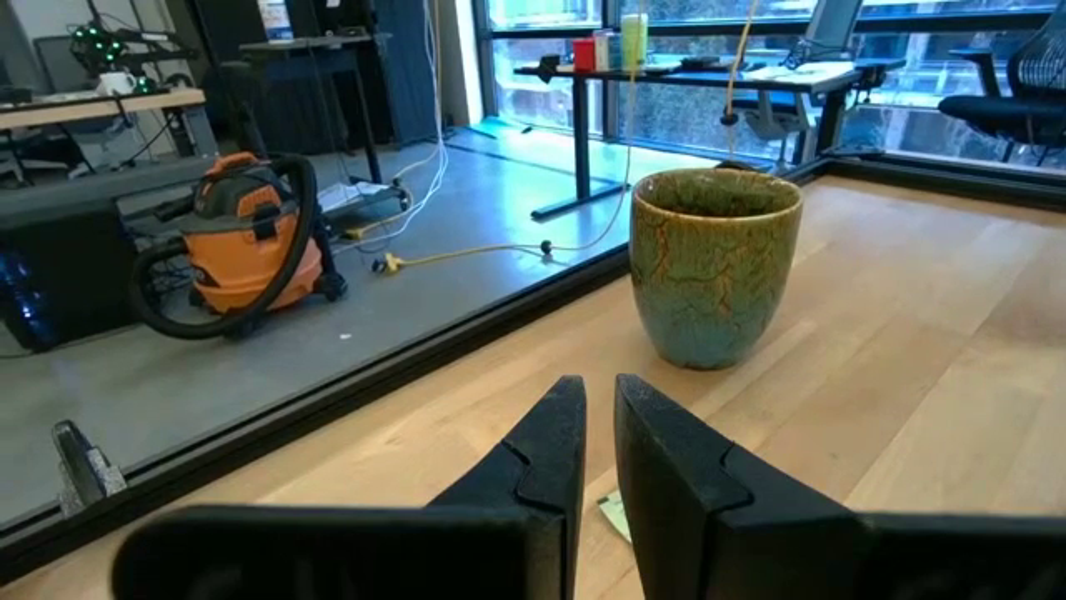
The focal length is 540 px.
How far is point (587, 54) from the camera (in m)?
2.539
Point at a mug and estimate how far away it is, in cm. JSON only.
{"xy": [717, 265], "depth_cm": 30.1}
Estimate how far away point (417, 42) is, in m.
4.532
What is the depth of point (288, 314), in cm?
237.6
